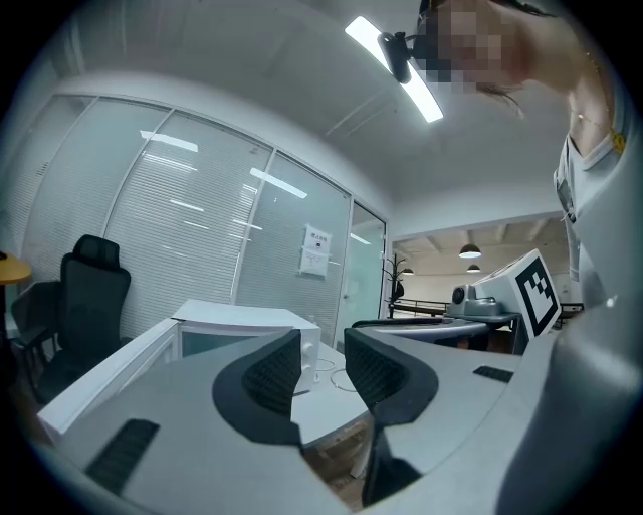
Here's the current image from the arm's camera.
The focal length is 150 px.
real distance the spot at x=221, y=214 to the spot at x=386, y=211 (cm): 232
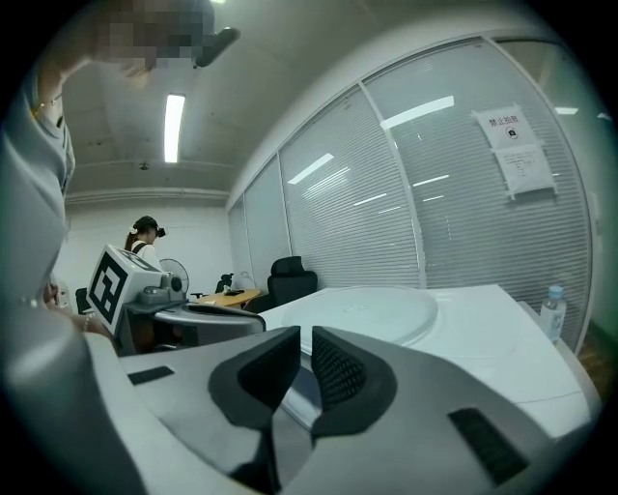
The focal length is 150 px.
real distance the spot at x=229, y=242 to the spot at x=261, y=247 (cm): 147
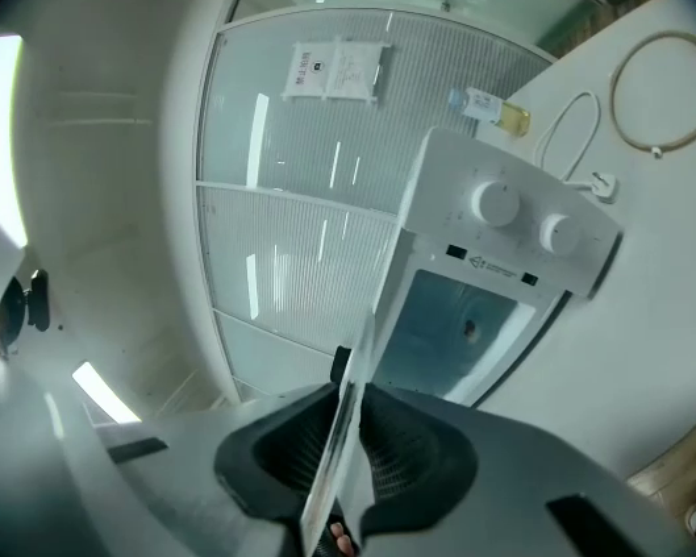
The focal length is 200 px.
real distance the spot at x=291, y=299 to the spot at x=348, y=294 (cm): 40
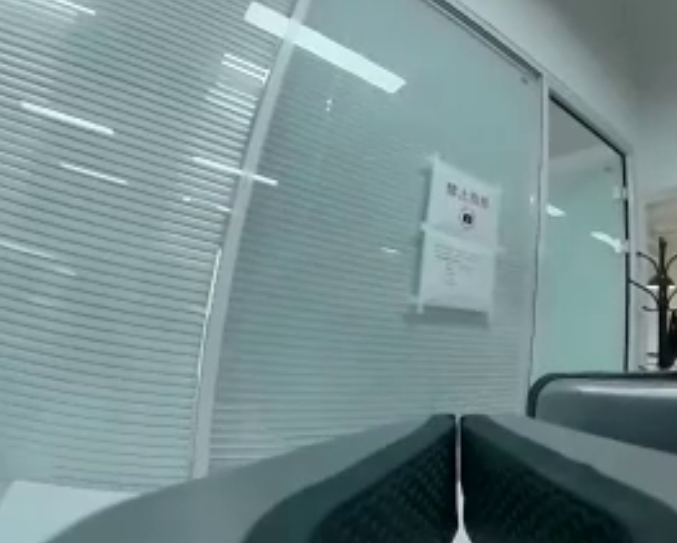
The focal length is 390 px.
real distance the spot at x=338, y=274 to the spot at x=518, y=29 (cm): 133
